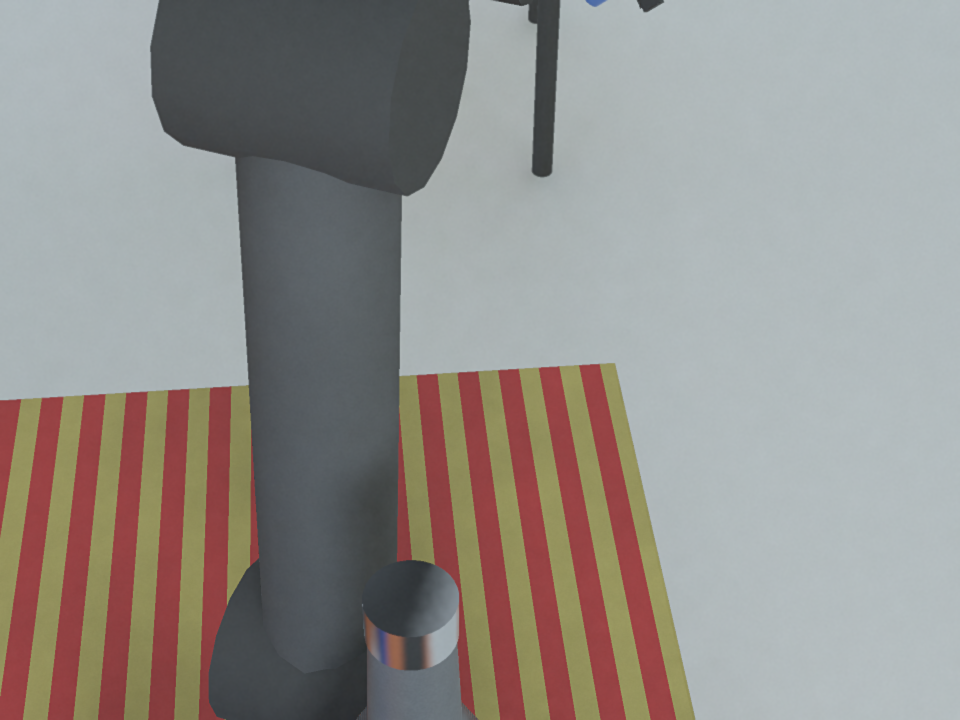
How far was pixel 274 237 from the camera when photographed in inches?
19.95

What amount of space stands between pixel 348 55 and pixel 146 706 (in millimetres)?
474

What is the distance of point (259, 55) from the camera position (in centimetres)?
46.3

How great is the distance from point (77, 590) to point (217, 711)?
25.5 centimetres

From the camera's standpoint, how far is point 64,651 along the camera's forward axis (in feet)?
2.798

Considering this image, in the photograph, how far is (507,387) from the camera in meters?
0.998

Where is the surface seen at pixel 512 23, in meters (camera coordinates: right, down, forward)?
(0.049, -0.508, 2.458)

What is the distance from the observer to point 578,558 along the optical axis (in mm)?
901

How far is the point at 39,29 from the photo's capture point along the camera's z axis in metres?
2.435

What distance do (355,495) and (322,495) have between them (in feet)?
0.039

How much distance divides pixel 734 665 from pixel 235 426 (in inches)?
31.32

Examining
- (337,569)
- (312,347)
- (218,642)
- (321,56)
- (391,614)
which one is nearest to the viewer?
(321,56)

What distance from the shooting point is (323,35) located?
45.7cm

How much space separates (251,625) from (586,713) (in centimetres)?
25.0

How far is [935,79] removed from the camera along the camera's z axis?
2358 millimetres

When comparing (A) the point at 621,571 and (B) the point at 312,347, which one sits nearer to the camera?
(B) the point at 312,347

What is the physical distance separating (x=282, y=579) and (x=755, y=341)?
141.1 centimetres

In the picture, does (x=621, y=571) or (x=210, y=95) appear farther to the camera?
(x=621, y=571)

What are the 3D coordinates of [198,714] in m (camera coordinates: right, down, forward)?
(-0.143, 0.180, 0.825)

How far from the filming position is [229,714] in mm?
652

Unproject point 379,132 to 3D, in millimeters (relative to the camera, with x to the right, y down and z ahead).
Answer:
(-28, -64, 460)

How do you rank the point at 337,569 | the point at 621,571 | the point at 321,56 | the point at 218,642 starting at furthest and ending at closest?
the point at 621,571 → the point at 218,642 → the point at 337,569 → the point at 321,56
